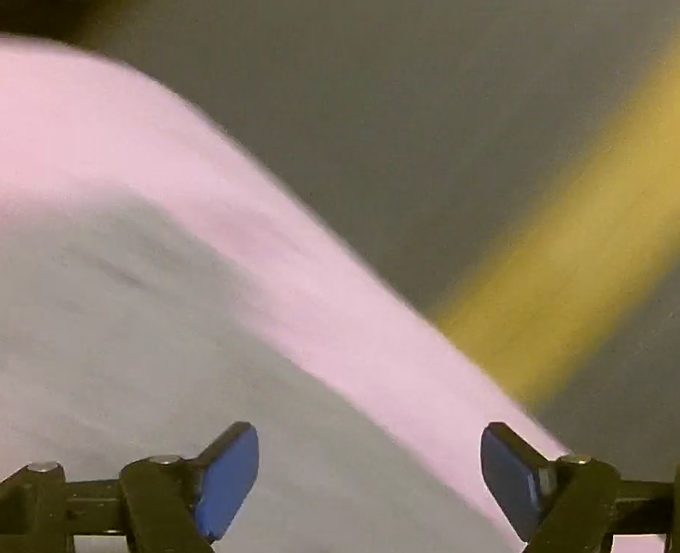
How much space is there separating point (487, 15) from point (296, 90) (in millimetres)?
474

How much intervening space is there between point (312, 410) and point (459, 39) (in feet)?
3.22

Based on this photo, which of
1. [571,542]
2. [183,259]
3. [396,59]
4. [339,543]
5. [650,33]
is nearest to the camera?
[571,542]

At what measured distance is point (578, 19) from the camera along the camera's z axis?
97.8 cm

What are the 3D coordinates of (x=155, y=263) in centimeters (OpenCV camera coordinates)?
(-12.6, -1.0, 36.7)

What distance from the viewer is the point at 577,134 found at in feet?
3.41

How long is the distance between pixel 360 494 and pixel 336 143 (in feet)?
3.41

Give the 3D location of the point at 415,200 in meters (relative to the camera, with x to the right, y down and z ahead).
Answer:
(0.163, -0.167, 1.211)

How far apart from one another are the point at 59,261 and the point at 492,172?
0.97m

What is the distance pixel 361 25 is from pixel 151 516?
4.077 ft

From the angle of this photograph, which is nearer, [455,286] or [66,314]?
[66,314]

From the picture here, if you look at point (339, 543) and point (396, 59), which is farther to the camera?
point (396, 59)

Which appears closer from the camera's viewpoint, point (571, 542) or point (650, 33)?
point (571, 542)

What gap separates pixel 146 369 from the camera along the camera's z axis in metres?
0.29

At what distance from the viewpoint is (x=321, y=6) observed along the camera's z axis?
119.1 cm

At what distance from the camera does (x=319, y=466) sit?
31.4cm

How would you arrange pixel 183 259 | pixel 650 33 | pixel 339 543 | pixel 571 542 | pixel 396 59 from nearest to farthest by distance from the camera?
1. pixel 571 542
2. pixel 339 543
3. pixel 183 259
4. pixel 650 33
5. pixel 396 59

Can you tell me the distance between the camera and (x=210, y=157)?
536mm

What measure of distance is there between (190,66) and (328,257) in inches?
42.50

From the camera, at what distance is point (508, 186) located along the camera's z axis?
1.12 metres

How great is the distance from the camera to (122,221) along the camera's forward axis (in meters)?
0.38

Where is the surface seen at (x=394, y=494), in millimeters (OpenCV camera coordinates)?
(33, 136, 331)

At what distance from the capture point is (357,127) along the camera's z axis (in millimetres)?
1229
